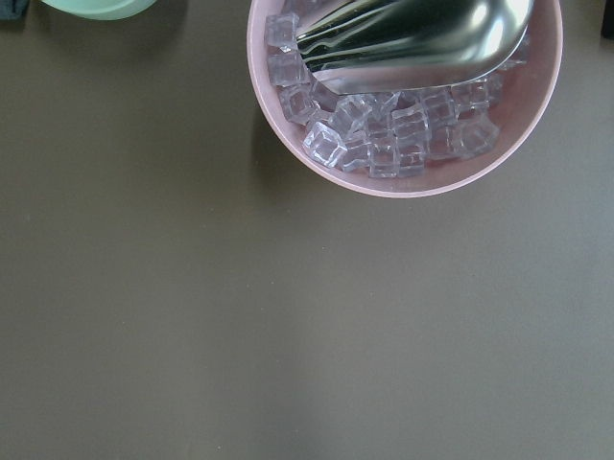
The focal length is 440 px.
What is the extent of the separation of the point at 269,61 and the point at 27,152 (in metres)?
0.235

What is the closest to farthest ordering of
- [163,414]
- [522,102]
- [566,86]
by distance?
[522,102] < [566,86] < [163,414]

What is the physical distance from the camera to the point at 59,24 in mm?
380

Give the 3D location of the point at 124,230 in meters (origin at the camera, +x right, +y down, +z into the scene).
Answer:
(-0.161, 0.002, 0.388)

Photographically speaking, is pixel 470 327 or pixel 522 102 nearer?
pixel 522 102

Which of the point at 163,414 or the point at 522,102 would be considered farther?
the point at 163,414

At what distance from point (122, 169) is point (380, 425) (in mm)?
318

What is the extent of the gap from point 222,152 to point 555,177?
0.929 ft

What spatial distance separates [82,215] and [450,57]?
32.2cm

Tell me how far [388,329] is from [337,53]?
0.228m

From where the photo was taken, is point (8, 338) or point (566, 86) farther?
point (8, 338)

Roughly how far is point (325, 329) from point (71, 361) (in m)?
0.230

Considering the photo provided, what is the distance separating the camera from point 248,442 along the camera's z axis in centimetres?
39.5

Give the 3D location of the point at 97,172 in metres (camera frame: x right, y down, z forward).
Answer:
(-0.184, -0.049, 0.386)

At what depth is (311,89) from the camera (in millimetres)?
324

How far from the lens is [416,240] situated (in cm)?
38.0

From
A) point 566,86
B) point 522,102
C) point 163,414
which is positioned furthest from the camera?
point 163,414

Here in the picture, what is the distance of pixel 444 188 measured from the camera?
286mm

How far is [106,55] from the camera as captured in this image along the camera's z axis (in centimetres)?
38.0

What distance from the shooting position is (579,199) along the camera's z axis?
37.3cm

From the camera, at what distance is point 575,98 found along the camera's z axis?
368mm

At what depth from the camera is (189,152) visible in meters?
0.382

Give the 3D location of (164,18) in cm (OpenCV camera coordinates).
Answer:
(-12.2, -17.9, 37.7)
